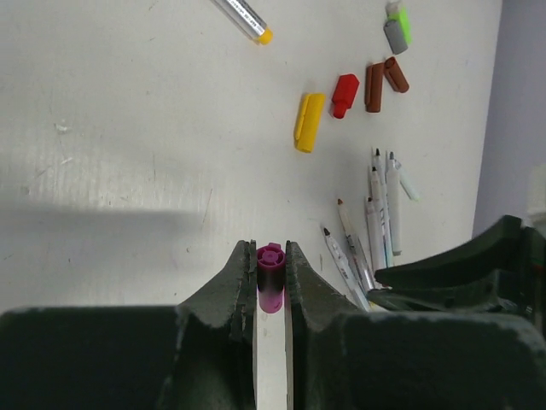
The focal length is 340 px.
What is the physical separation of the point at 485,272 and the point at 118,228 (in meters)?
0.235

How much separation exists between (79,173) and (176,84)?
6.2 cm

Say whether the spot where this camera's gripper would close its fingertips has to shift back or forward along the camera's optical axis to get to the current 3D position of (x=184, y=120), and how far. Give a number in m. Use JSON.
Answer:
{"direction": "forward", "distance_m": 0.019}

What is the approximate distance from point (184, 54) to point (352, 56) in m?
0.158

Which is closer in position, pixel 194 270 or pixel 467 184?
pixel 194 270

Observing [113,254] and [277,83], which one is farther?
[277,83]

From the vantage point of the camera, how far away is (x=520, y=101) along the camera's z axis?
23.62 inches

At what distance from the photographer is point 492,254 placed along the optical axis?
0.219m

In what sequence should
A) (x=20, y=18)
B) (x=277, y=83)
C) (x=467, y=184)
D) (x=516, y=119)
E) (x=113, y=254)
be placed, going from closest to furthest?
(x=20, y=18), (x=113, y=254), (x=277, y=83), (x=467, y=184), (x=516, y=119)

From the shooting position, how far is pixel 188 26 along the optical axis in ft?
0.538

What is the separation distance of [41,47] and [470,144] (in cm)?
59.1

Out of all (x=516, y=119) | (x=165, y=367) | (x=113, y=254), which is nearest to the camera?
(x=165, y=367)

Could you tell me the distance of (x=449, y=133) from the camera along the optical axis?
46.2cm

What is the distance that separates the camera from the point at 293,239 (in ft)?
0.794

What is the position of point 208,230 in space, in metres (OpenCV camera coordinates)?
(-0.036, 0.012, 0.187)

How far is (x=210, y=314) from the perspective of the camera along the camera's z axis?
0.070 m

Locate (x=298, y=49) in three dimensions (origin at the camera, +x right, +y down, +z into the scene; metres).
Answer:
(0.017, -0.106, 0.223)

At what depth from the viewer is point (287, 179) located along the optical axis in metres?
0.229

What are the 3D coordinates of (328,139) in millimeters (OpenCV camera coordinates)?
(43, -53, 260)

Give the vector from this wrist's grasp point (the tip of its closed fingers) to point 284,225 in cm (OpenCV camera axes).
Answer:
(0.8, -0.6, 8.4)

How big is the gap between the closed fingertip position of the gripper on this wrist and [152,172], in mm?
69

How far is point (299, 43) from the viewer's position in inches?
8.79

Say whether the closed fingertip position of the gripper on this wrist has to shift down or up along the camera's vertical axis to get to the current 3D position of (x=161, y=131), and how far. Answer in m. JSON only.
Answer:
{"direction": "up", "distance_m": 0.055}

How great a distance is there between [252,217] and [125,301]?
86 mm

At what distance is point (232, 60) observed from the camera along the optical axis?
0.186 metres

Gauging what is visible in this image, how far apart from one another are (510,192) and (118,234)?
0.686m
